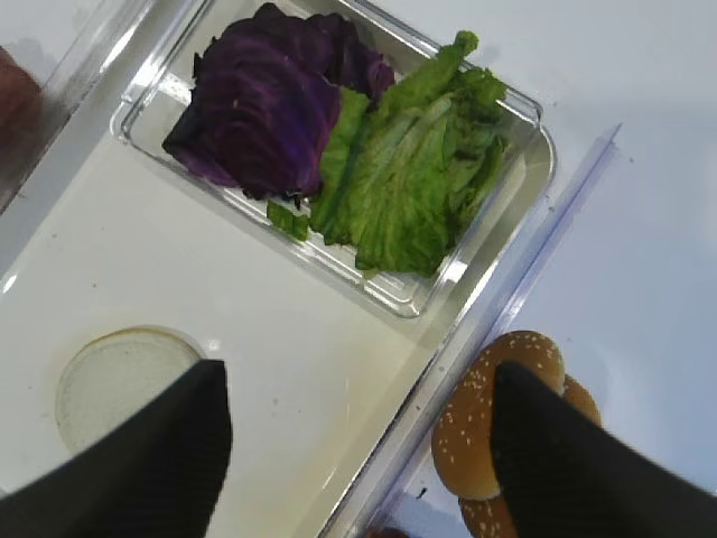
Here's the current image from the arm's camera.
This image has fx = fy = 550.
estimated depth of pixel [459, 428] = 26 cm.
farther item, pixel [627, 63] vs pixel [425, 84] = Pixel [627, 63].
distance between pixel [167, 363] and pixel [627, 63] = 34 cm.
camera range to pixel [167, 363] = 32 cm.
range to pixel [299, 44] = 31 cm.
